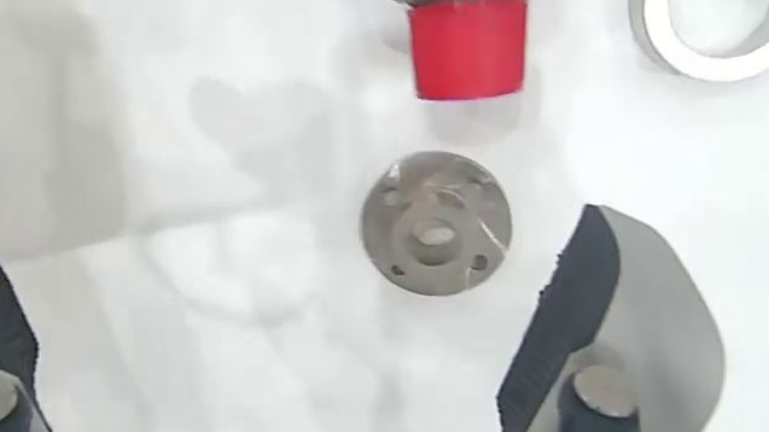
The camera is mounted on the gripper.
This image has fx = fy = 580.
1. Tell me the width of the metal hub at [436, 223] in the real world.
Approximately 59 millimetres
2. Say the depth of the red cap.
Approximately 168 millimetres
3. At what distance from the camera does the metal hub at [436, 223] appear?
Approximately 228 millimetres
4. If you stretched a string from the metal hub at [436, 223] straight to the red cap at [469, 46], how long would it be?
Approximately 81 millimetres
